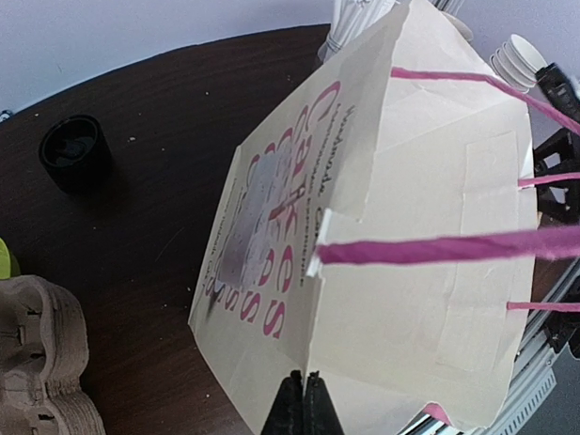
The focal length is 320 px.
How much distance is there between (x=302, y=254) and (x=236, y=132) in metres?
0.379

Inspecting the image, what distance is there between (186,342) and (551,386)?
59.6 cm

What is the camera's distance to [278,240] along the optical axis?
12.8cm

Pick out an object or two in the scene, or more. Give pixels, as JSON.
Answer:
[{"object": "pink-and-cream paper bag", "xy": [432, 266]}]

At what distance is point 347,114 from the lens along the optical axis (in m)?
0.114

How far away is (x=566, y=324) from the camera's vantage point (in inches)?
15.68

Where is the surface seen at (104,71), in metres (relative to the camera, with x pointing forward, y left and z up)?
(0.471, 0.339, 0.268)

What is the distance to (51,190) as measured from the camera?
36.5 cm

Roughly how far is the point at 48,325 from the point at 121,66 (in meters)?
0.468

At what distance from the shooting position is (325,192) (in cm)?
10.6

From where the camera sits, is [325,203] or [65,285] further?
[65,285]

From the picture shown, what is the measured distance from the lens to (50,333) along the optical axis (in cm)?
20.9

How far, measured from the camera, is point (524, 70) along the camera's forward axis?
1.182ft

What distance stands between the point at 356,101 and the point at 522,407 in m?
0.541

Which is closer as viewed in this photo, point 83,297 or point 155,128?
point 83,297

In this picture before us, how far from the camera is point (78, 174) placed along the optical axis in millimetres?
326

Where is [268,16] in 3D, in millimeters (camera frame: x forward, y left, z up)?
(535, 45, 394)
